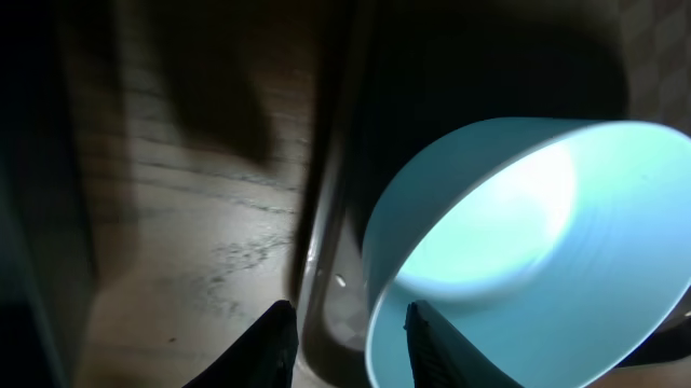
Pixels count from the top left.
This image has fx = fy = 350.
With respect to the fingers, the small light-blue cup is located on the right.
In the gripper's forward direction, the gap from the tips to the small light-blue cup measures 0.044 metres.
